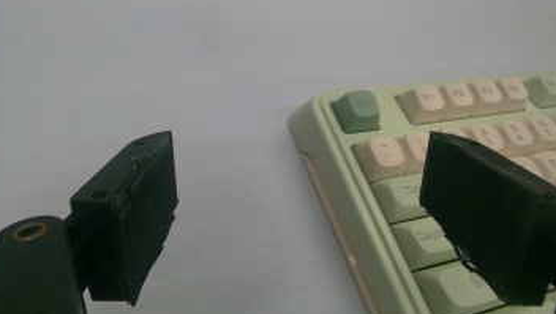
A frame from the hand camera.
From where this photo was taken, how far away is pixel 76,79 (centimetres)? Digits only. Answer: 19.5
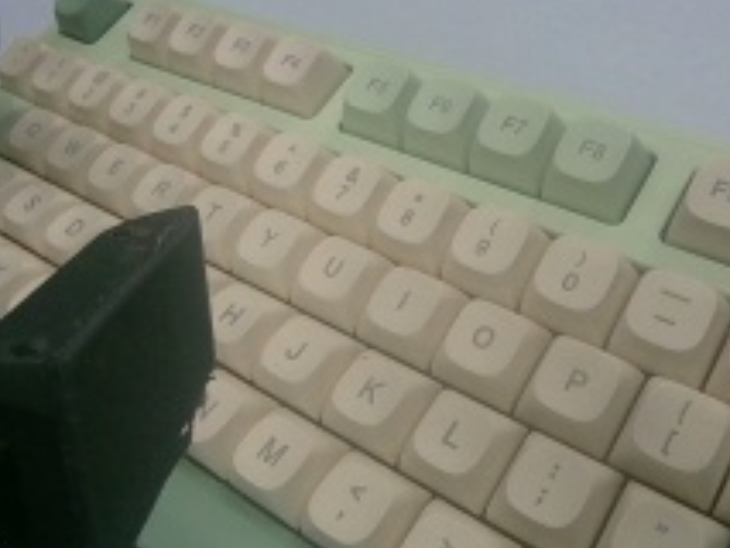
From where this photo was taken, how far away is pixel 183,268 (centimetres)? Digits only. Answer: 9.0
